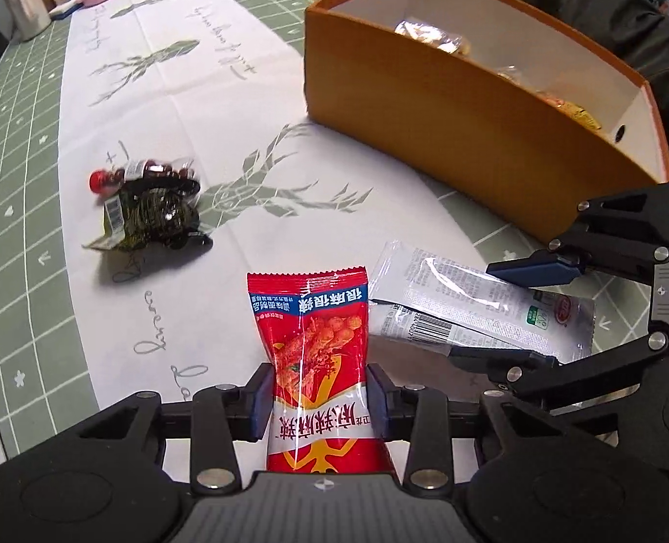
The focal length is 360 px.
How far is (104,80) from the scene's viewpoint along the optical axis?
0.352 meters

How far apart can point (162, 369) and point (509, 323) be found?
0.212 metres

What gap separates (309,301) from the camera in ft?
0.547

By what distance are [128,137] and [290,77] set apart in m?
0.178

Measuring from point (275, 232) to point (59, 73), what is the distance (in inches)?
19.07

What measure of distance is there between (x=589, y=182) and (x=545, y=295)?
9.4cm

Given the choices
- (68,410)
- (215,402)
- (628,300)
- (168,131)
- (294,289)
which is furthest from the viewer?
(168,131)

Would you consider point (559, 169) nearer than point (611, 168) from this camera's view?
No

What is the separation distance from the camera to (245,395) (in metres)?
0.110

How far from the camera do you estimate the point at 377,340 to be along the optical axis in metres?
0.227

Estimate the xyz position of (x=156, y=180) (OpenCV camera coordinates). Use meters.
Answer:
(-0.134, -0.070, 0.246)

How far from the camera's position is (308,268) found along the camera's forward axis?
0.249 metres

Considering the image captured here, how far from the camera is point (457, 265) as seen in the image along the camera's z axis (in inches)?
7.82

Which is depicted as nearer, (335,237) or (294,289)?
(294,289)

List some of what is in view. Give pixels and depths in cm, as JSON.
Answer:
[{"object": "red snack packet", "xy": [316, 345], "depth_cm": 15.4}, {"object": "dark green snack bag", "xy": [151, 215], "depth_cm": 23.0}, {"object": "white deer-print runner", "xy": [205, 83], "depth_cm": 33.9}, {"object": "small red-capped bottle", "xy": [142, 171], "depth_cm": 24.7}, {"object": "orange box", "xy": [477, 102], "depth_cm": 20.8}]

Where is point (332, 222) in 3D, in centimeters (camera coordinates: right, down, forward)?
(-0.1, -3.6, 26.6)

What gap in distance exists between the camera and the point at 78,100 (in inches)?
13.27

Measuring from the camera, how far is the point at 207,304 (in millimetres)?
234
